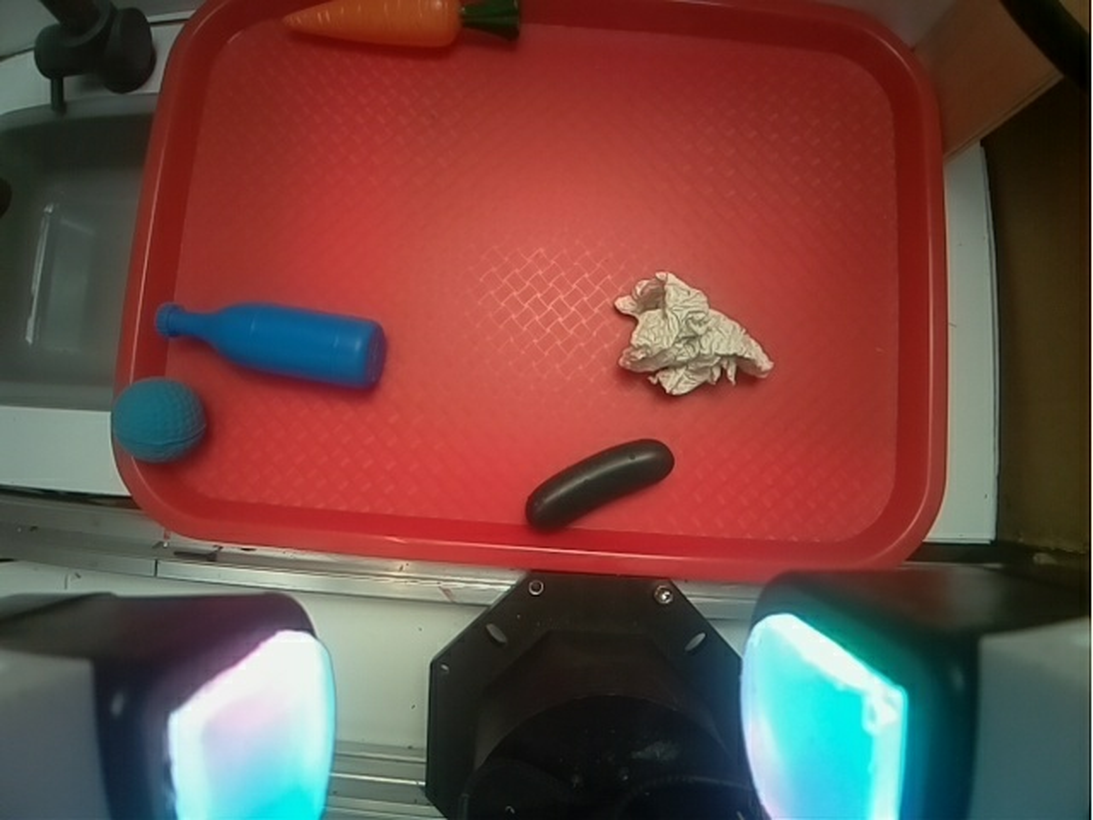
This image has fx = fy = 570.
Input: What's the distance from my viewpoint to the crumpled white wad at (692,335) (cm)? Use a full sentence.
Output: In this image, the depth of the crumpled white wad at (692,335) is roughly 26.6 cm.
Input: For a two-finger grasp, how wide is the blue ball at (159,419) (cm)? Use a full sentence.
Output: The estimated width of the blue ball at (159,419) is 4.1 cm.
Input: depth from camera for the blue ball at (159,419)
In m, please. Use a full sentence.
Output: Seen from the camera, the blue ball at (159,419) lies at a depth of 0.255 m.
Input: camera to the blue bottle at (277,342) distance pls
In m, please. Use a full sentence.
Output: The distance between the lens and the blue bottle at (277,342) is 0.256 m.
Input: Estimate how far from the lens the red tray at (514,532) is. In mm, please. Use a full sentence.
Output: In camera coordinates, the red tray at (514,532) has a depth of 274 mm.
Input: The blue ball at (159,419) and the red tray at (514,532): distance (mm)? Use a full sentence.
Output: The segment joining the blue ball at (159,419) and the red tray at (514,532) has a length of 175 mm.
